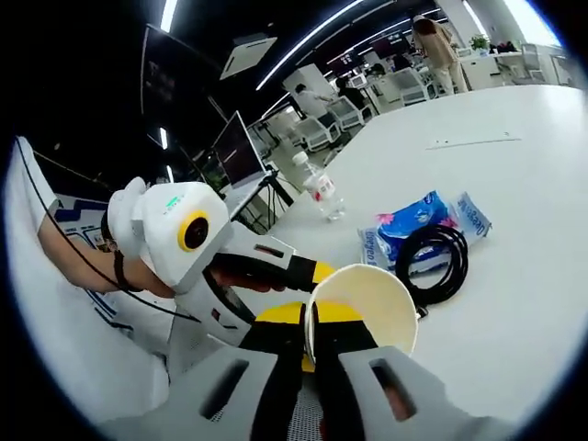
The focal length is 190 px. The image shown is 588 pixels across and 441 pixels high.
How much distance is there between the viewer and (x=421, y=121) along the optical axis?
59.4 centimetres

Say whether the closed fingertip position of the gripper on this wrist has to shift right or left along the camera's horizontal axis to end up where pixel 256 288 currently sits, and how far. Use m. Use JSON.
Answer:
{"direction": "left", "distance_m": 0.057}

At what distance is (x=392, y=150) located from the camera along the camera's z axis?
1.823ft

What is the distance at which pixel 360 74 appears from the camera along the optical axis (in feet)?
9.007

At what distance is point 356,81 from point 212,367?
3.918 metres

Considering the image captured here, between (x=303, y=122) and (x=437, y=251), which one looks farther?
(x=303, y=122)

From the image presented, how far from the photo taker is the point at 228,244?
15.3cm

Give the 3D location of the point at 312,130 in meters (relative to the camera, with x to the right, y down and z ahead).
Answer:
(0.168, -1.422, 3.100)

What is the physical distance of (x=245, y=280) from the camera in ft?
0.567

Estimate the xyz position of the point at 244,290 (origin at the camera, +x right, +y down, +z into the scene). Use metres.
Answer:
(-0.146, 0.193, 0.448)

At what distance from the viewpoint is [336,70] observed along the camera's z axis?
9.431 feet

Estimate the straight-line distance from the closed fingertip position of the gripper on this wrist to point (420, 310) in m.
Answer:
0.147

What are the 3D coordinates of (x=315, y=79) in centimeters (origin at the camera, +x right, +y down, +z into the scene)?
(36.1, -386.7, 459.5)

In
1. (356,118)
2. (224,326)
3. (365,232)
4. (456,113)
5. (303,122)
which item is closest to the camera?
(224,326)

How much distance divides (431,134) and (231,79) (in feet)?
15.284

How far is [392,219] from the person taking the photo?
1.016 ft

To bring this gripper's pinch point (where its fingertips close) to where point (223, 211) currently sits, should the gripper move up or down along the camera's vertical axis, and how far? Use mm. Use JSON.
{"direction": "up", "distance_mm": 57}

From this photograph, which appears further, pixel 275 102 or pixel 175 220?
pixel 275 102

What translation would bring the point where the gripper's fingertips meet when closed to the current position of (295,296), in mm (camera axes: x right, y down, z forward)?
(-25, 97, 211)

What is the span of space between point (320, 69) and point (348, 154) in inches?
220.13

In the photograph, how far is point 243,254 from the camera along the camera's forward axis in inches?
5.96

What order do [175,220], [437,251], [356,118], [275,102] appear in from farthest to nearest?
[275,102] > [356,118] > [437,251] > [175,220]

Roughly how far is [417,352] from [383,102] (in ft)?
18.771

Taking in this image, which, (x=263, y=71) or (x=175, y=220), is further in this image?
(x=263, y=71)

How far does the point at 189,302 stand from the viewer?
0.373ft

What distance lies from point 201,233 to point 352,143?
0.877 meters

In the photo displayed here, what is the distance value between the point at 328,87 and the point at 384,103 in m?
1.652
